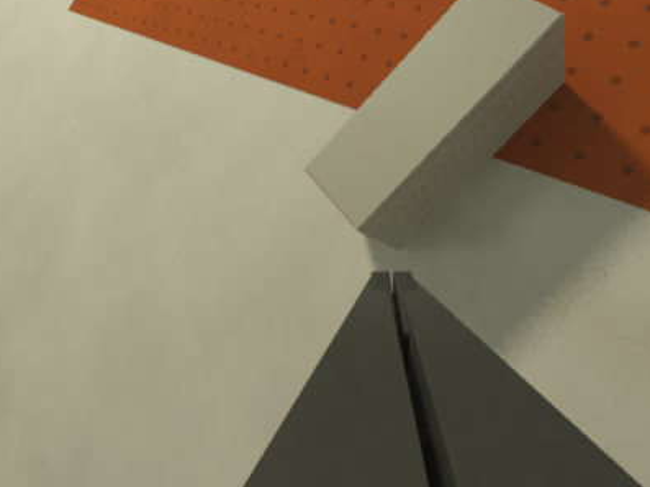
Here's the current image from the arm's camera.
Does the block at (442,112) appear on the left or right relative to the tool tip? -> That's right.
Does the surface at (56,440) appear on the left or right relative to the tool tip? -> That's left.
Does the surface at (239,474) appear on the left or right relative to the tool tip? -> That's left.
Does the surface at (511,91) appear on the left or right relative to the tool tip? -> That's right.
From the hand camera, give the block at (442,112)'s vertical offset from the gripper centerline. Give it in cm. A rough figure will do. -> 5 cm up relative to the gripper axis.
